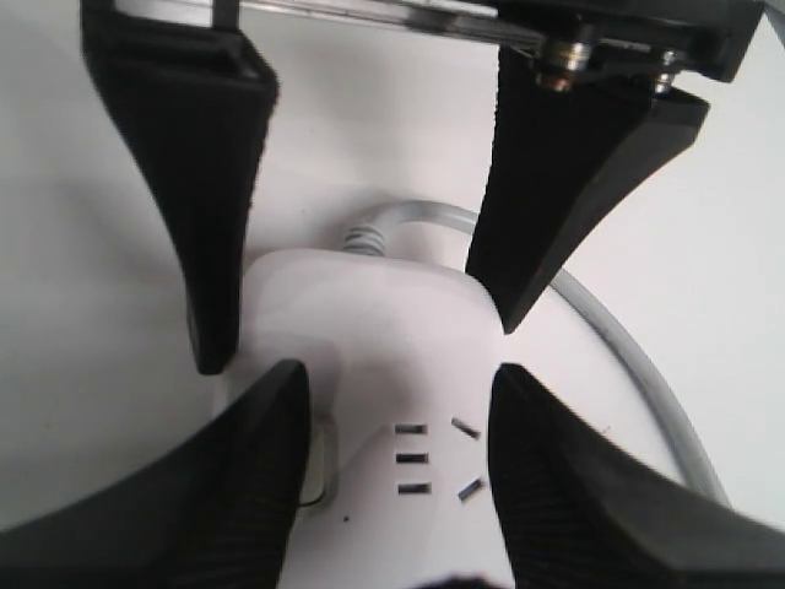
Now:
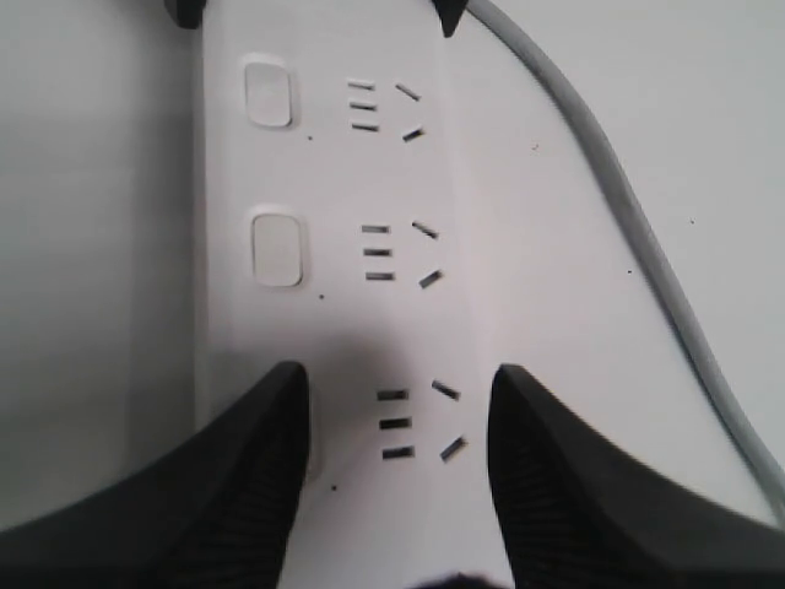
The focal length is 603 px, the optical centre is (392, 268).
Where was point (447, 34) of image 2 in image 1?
[507, 332]
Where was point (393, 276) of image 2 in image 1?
out of view
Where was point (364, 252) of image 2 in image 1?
out of view
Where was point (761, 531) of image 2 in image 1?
on the gripper
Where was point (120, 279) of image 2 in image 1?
out of view
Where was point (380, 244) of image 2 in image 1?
out of view
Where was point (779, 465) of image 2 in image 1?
out of view
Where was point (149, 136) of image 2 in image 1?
hidden
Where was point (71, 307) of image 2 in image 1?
out of view
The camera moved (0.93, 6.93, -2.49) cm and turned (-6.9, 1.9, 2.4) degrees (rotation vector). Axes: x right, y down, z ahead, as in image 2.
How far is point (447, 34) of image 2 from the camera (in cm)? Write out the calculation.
In image 1: (507, 332)
Lens distortion: small
Corrected for the turn = (507, 332) rotated by (6.9, -1.9, -2.4) degrees = (487, 255)
Shift in y = 255 - 34 = 221 px
Pixels from centre = 255 - 268 = -13 px
Depth = (focal length × move down - pixels from centre × move ahead) / shift = (603 × 6.93 - (-13) × (-2.49)) / 221 = (4178.79 - 32.37) / 221 = 4146.42 / 221 = 18.8 cm
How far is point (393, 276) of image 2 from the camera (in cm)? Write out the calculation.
In image 1: out of view, so can't triangulate
Depth ≈ 15.4 cm
